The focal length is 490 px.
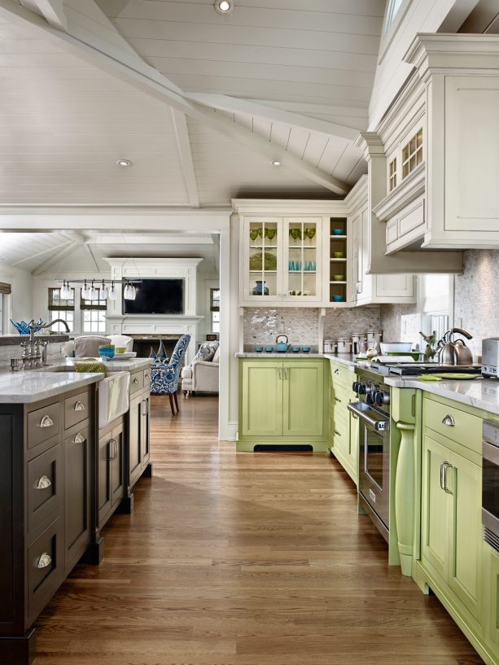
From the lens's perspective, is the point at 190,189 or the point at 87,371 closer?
the point at 87,371

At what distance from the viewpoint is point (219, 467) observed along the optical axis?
4.15m

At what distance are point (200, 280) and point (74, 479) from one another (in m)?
9.46

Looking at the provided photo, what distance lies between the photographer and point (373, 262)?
3291 millimetres

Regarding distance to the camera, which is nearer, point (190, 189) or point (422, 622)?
point (422, 622)

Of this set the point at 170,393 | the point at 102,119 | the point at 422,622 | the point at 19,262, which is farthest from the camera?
the point at 19,262

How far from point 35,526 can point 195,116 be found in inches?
112

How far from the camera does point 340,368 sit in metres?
4.14

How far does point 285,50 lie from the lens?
2.99 meters

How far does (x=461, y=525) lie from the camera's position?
1763 millimetres

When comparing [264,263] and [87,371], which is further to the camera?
[264,263]

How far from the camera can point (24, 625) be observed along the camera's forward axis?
1655 millimetres

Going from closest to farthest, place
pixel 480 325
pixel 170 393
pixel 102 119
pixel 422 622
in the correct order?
pixel 422 622
pixel 480 325
pixel 102 119
pixel 170 393

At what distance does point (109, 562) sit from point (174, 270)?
8.81 metres

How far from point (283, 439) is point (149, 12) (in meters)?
3.59

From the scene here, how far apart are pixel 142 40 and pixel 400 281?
2.63 meters

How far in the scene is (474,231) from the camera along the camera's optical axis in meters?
2.29

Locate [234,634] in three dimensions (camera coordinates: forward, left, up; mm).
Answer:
(1841, 58, -1133)

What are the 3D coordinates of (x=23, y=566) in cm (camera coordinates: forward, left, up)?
(166, 76, -79)

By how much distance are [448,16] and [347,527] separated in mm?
2669

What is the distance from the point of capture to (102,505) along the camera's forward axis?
2.60 meters

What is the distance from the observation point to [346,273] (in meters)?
5.09

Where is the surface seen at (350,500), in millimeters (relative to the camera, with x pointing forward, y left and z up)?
(3354, -690, -1146)
